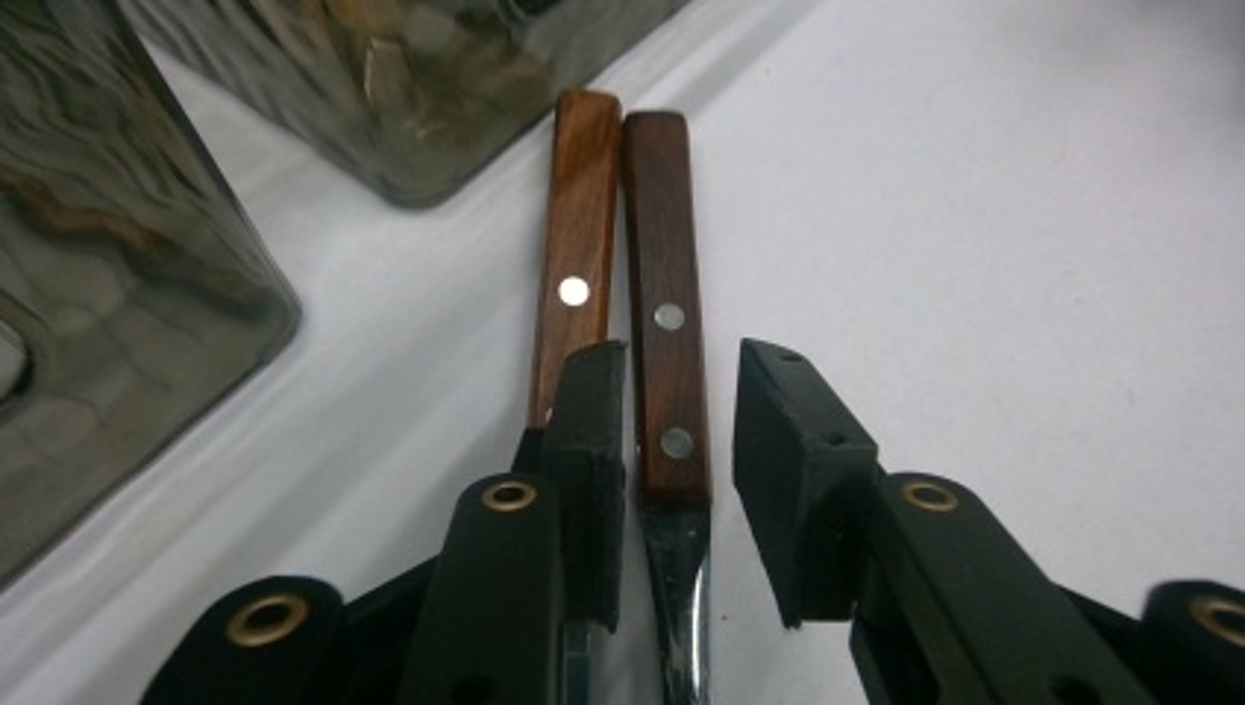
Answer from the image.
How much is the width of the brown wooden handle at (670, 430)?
About 1.3 cm.
